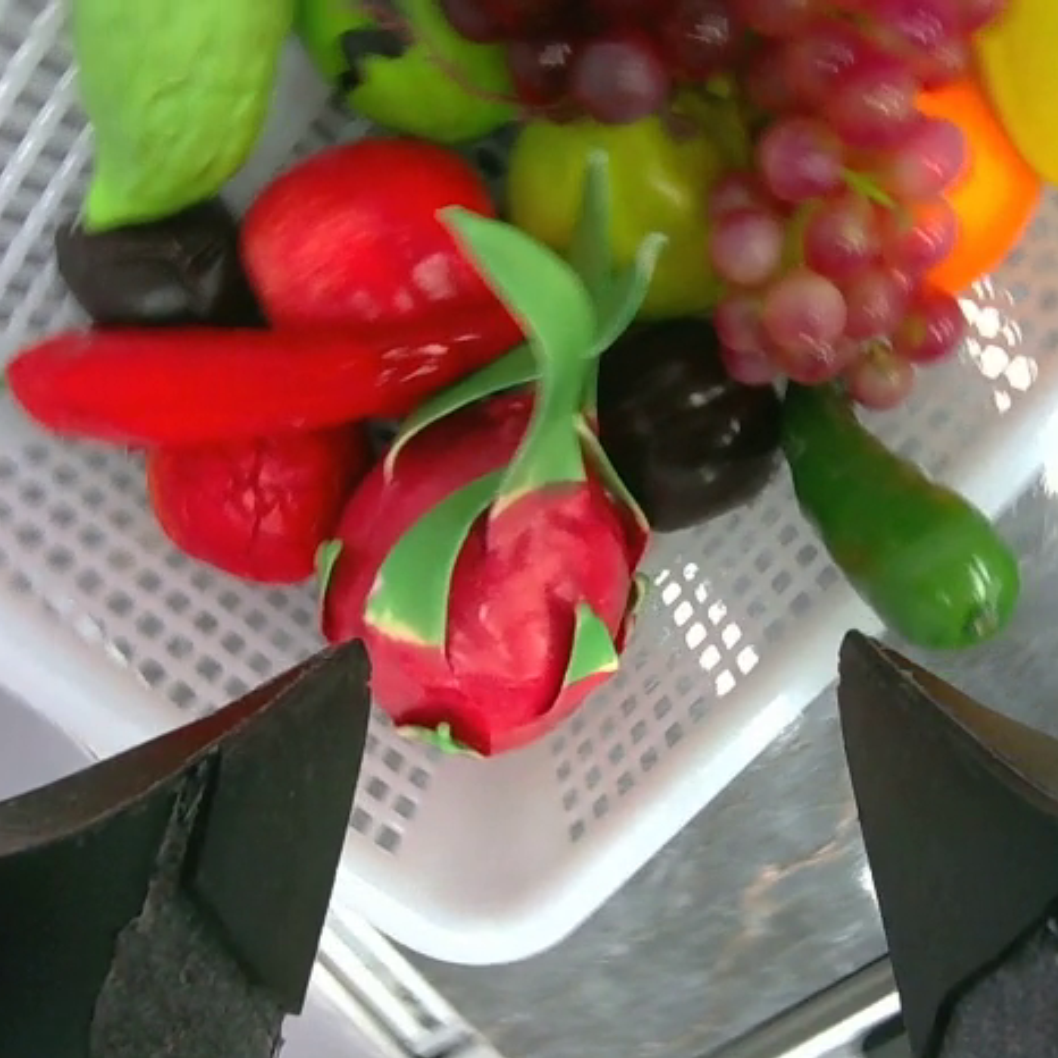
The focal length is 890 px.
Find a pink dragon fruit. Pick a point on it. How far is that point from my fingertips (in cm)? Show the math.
Where the fingertips would meet: at (602, 659), depth ~ 14.9 cm
Pink dragon fruit: at (486, 555), depth ~ 22.5 cm
Ahead = object depth - fingertip depth = 22.5 - 14.9 = 7.6 cm
Right of the fingertips ~ -3.0 cm
Down from the fingertips ~ -1.7 cm
Distance = sqrt(ahead**2 + right**2 + down**2) = sqrt(7.6**2 + (-3.0)**2 + (-1.7)**2) = 8.3 cm
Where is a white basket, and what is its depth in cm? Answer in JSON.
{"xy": [21, 550], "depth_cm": 25.0}
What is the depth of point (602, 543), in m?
0.244
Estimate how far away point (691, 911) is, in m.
0.377
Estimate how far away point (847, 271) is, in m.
0.207
